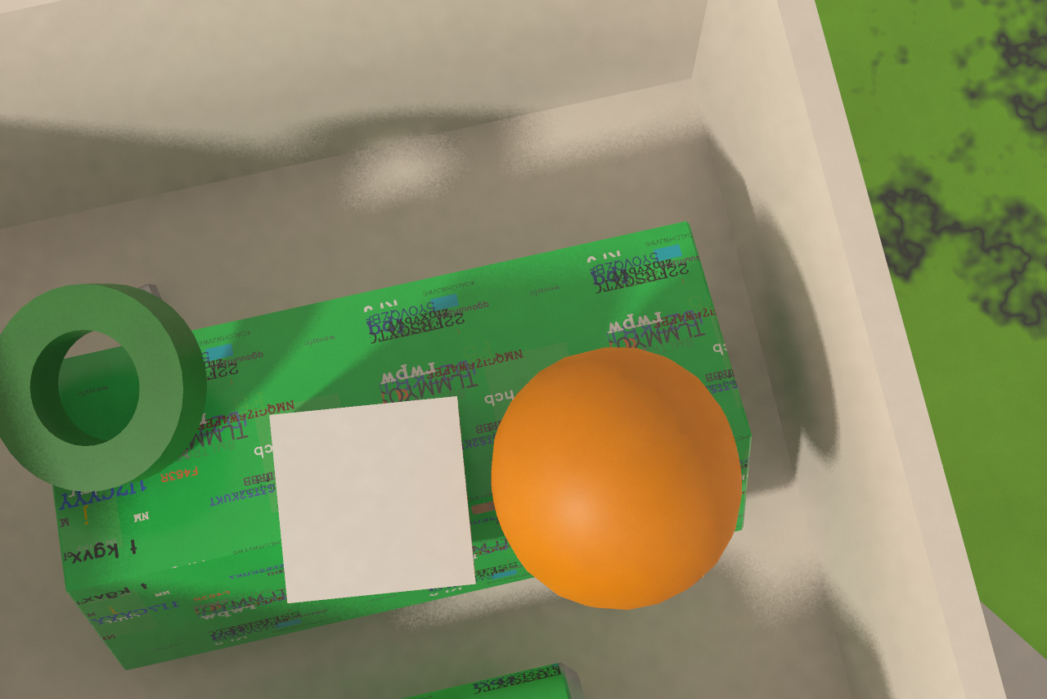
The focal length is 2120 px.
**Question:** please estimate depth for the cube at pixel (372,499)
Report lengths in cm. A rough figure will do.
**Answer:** Around 56 cm.

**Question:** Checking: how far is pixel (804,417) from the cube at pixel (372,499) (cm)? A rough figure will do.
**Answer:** Around 15 cm.

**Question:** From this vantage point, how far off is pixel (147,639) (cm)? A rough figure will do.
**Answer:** Around 63 cm.

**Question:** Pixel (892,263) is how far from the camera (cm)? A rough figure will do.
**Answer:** Around 70 cm.

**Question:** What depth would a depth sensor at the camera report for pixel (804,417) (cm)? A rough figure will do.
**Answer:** Around 64 cm.

